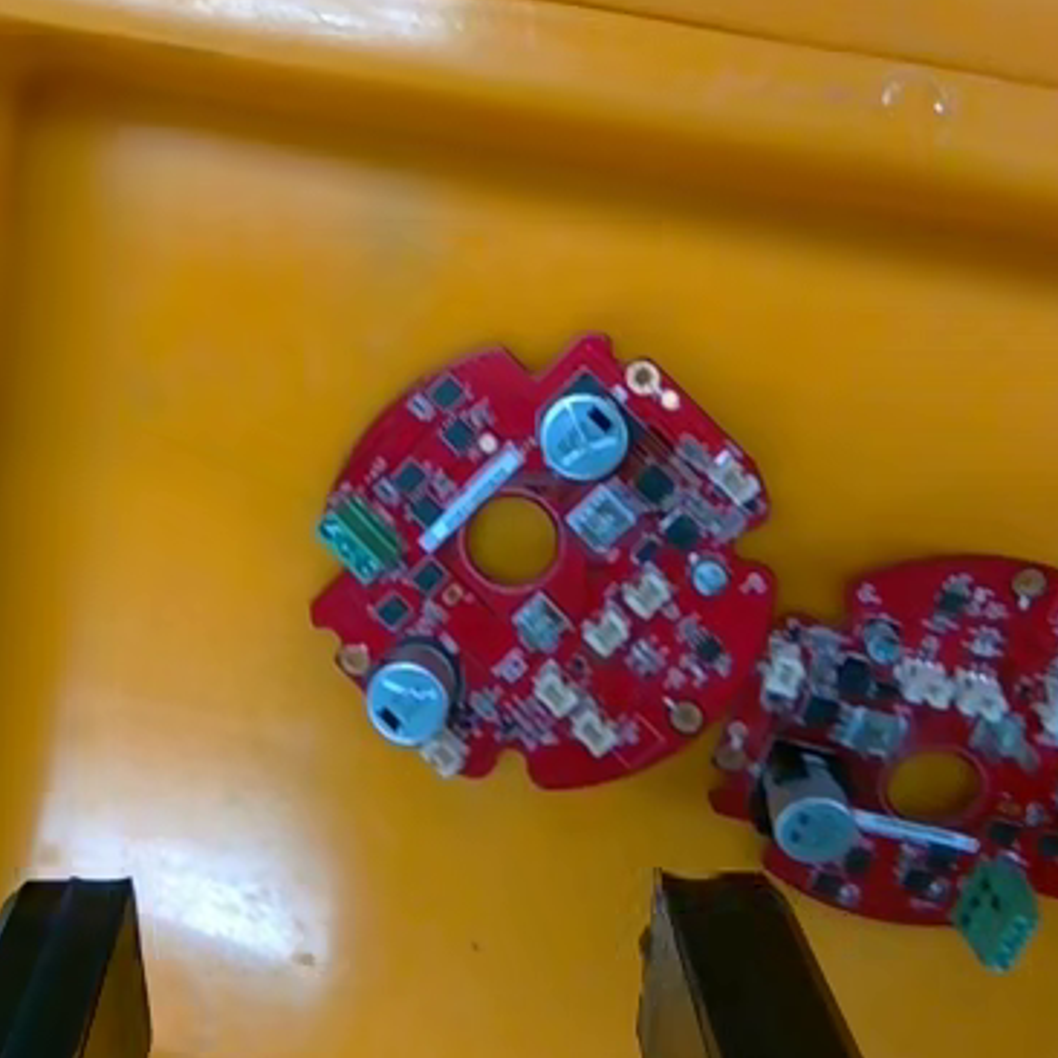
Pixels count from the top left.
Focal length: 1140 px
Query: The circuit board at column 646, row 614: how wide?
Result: Probably around 9.0 centimeters.
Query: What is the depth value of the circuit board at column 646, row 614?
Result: 22.5 centimeters from the camera.
